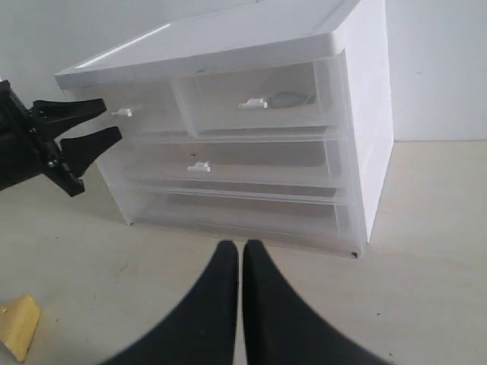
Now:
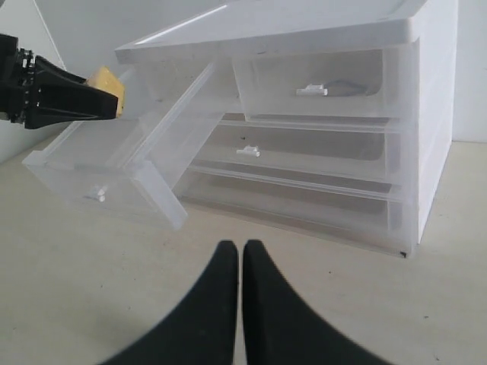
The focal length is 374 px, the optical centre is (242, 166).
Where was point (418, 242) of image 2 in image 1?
[368, 241]
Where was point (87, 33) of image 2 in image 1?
[29, 59]
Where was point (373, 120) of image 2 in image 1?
[312, 129]
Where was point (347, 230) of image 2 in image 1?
[301, 236]
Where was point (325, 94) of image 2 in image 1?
[265, 107]
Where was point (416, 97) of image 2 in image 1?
[348, 105]
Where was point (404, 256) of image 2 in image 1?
[355, 256]
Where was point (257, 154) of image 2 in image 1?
[208, 170]
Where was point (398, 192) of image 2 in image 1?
[343, 195]
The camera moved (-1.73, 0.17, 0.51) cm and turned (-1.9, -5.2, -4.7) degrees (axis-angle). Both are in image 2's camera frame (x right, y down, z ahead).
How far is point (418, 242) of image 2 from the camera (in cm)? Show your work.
In image 1: (368, 241)
Lens distortion: small
With the camera's turn undone = (368, 241) rotated by (1.9, 5.2, 4.7) degrees = (400, 242)
Parallax in x = 400 − 418 = -18 px
Pixels from centre = 400 − 242 = 158 px
Depth = (focal length × move right − pixels from centre × move ahead) / parallax = (374 × (-1.73) − 158 × 0.51) / (-18) = (-647.02 − 80.58) / (-18) = -727.6 / (-18) = 40.4 cm
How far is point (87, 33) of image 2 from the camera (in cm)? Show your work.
In image 1: (29, 59)
Lens distortion: small
With the camera's turn undone = (29, 59) rotated by (1.9, 5.2, 4.7) degrees = (79, 35)
Parallax in x = 79 − 87 = -8 px, too small to triangulate
Estimated depth ≈ 88.7 cm
